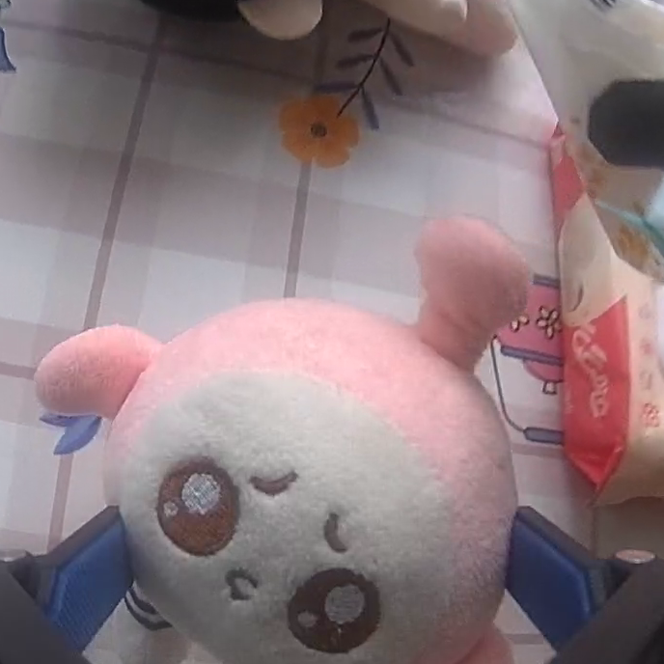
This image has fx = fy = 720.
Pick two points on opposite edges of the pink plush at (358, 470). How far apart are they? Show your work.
Actual size: about 7.8 cm
Edges: (105, 459), (512, 478)
Size in the image = sqrt((512 - 105)^2 + (478 - 459)^2) = 407 px
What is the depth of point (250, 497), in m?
0.12
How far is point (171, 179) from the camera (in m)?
0.28
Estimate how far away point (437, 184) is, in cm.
31.9
